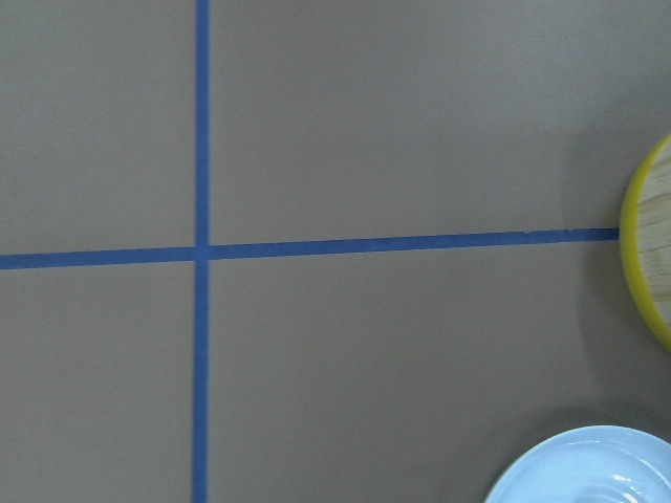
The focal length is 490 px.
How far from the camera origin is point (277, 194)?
0.35m

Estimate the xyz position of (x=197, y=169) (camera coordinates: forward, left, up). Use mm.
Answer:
(347, 98, 61)

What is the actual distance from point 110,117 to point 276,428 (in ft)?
0.81

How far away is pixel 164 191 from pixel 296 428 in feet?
0.61

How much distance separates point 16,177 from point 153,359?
159 mm

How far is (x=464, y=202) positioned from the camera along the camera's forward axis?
0.36 metres

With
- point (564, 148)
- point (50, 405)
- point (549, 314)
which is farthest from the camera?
point (564, 148)

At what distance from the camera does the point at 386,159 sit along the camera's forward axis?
1.181 feet

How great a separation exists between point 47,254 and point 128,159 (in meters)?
0.08

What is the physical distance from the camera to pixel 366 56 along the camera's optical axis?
0.37m

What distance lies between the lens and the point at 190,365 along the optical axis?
32.5 cm

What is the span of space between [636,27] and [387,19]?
0.21m

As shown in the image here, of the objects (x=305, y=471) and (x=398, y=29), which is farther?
(x=398, y=29)

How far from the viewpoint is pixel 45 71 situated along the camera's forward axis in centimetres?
35.0

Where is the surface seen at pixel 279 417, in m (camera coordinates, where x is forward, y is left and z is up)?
(0.324, 0.038, -0.109)

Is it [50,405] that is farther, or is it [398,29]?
[398,29]

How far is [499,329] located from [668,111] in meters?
0.23

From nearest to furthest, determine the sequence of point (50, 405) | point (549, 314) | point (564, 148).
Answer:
point (50, 405) < point (549, 314) < point (564, 148)

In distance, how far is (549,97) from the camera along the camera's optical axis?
1.242 feet

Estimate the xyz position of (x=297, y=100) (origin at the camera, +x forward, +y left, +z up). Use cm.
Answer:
(36.2, 2.9, 11.5)

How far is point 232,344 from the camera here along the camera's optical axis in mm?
330

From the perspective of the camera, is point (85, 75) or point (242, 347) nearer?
point (242, 347)

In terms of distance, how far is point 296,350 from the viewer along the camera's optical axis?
0.33 m
